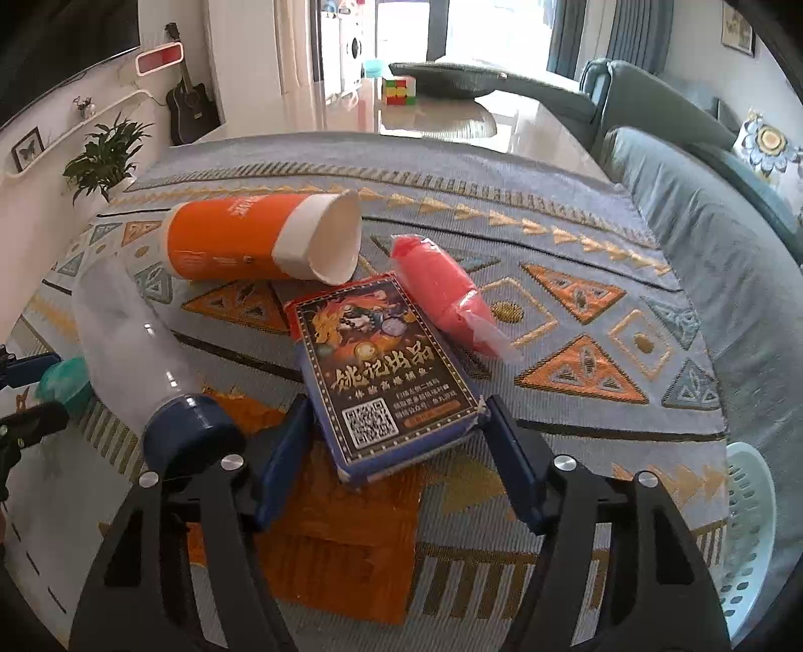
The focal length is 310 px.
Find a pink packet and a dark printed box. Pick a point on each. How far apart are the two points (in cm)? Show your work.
Pink packet: at (446, 294), depth: about 12.1 cm
Dark printed box: at (381, 370), depth: about 11.6 cm
Gap in the image plane: about 3.9 cm
Depth gap = 12.1 - 11.6 = 0.5 cm
Distance = sqrt(gap in the image plane^2 + depth gap^2) = sqrt(3.9^2 + 0.5^2) = 3.9 cm
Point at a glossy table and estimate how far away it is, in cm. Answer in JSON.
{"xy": [451, 118], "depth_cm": 40.3}
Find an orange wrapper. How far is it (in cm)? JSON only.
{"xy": [342, 532], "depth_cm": 9.2}
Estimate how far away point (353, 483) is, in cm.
9.5
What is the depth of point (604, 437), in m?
0.120
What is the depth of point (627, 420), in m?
0.124
